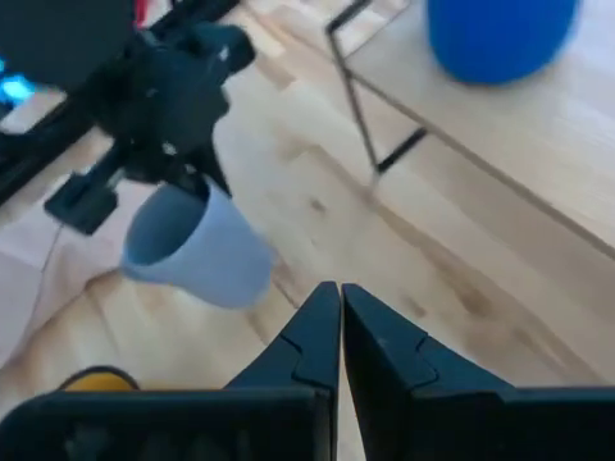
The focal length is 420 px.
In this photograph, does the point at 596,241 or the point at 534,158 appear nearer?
the point at 596,241

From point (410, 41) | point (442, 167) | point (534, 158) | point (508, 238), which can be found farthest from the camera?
point (442, 167)

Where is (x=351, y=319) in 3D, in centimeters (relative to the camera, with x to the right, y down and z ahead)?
(1.0, 1.9, 9.0)

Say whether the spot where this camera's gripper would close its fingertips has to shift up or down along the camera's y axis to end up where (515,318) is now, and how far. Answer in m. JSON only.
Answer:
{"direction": "down", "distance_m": 0.053}

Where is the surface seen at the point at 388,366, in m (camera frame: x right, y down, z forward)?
(0.014, 0.023, 0.069)

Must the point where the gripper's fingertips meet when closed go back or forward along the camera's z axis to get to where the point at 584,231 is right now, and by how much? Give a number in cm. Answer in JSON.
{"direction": "forward", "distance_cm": 10.0}

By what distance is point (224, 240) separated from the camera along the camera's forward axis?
31.4 cm

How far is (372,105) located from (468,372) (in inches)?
17.30

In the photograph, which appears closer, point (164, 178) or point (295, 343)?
point (295, 343)

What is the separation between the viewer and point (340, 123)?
0.473 metres

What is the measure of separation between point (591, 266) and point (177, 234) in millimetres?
339

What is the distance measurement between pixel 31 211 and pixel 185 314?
216mm

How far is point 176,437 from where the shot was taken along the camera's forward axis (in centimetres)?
3.5

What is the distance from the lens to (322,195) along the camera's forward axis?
0.442 meters

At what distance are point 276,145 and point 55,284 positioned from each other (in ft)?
0.970

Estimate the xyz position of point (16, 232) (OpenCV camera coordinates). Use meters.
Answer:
(-0.326, 0.002, 0.462)

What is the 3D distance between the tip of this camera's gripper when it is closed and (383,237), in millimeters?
299

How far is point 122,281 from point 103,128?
255 mm

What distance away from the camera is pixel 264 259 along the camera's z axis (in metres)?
0.365

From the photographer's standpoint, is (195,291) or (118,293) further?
(118,293)

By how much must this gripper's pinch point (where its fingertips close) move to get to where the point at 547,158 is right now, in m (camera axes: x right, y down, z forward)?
(0.122, -0.059, 0.119)

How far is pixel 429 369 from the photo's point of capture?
64 millimetres

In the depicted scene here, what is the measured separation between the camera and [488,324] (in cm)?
34.1

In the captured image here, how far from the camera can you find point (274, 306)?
1.338 feet

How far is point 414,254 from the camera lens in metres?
0.385

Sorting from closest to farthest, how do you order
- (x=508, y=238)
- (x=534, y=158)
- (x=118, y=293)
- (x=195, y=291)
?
(x=534, y=158)
(x=195, y=291)
(x=508, y=238)
(x=118, y=293)

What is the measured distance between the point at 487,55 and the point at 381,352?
0.214 m
